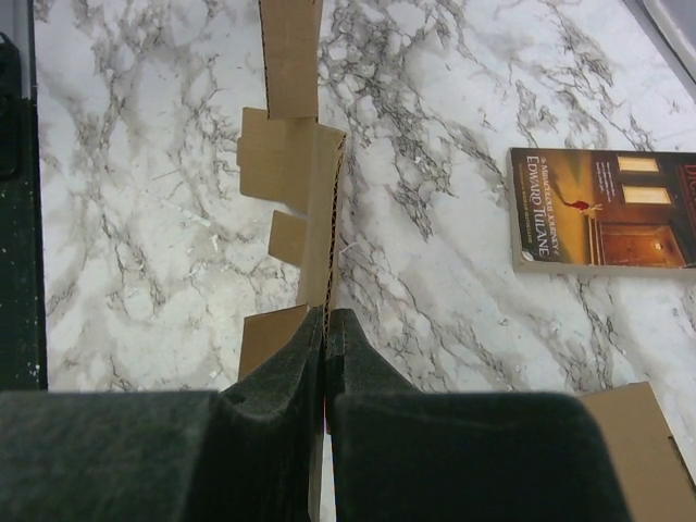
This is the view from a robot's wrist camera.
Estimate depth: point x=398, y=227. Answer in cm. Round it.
Approximately 42 cm
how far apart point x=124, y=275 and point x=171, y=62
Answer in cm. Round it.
Approximately 27 cm
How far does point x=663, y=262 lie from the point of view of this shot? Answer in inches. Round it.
Approximately 15 in
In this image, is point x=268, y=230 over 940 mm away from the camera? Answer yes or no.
No
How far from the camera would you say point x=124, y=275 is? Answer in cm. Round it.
Approximately 42 cm
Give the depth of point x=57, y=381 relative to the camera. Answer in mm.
Approximately 390 mm
